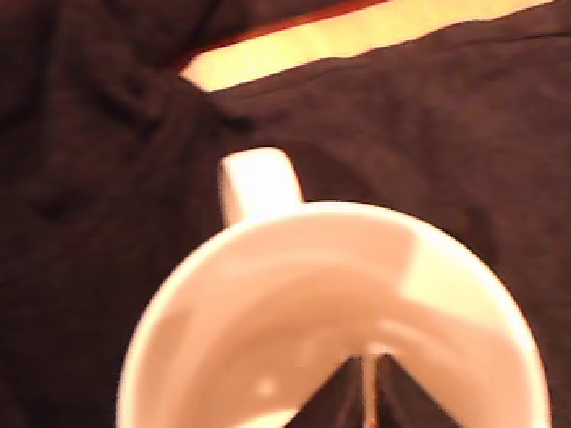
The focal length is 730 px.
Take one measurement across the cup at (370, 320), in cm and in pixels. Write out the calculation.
Physical span ≈ 7.8 cm
Edges: (132, 341), (519, 307)
Span in pixels = √((519 − 132)² + (341 − 307)²) = 388 px
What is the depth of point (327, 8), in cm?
27.5
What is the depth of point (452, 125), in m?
0.254
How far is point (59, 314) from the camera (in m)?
0.209
